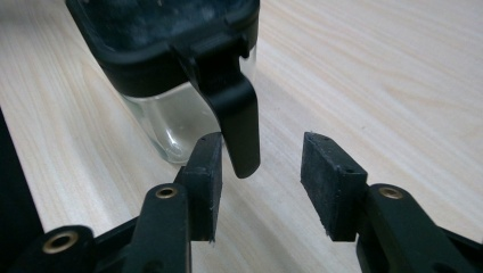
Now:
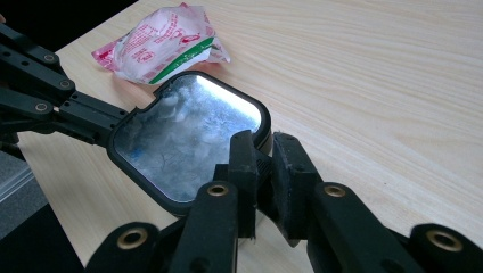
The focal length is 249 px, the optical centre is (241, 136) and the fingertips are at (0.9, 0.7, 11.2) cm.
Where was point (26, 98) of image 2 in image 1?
out of view
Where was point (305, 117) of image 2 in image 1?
[297, 54]
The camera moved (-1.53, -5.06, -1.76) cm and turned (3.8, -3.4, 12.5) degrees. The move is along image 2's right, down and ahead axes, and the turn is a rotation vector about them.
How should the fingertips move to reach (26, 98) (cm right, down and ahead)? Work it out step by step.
Same point in image 1: out of view, so can't triangulate
Estimated depth: about 13.5 cm
Right of the camera = (x - centre x) * depth / focal length = (26 - 241) * 13.5 / 249 = -11.7 cm
Down from the camera = (y - centre y) * depth / focal length = (98 - 136) * 13.5 / 249 = -2.1 cm
Offset = (right, down, depth) - fingertips = (-11.7, -2.1, 13.5) - (0.9, 0.7, 11.2) = (-12.6, -2.8, 2.3) cm
Between the fingers? no
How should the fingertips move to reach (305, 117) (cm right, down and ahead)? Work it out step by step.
Same point in image 1: (297, 54)
Lens distortion: small
With the camera's turn undone = (297, 54) rotated by (-3.8, 3.4, -12.5) degrees = (294, 59)
Disparity in y = 59 - 117 = -58 px
Pixels from centre = 59 - 136 = -77 px
Depth = (focal length * move down - pixels from centre * move ahead) / disparity = (249 * (-5.06) - (-77) * (-1.76)) / (-58) = (-1259.94 - 135.52) / (-58) = -1395.46 / (-58) = 24.1 cm
Right of the camera = (x - centre x) * depth / focal length = (305 - 241) * 24.1 / 249 = 6.2 cm
Down from the camera = (y - centre y) * depth / focal length = (117 - 136) * 24.1 / 249 = -1.8 cm
Offset = (right, down, depth) - fingertips = (6.2, -1.8, 24.1) - (0.9, 0.7, 11.2) = (5.3, -2.5, 12.9) cm
Between the fingers? no
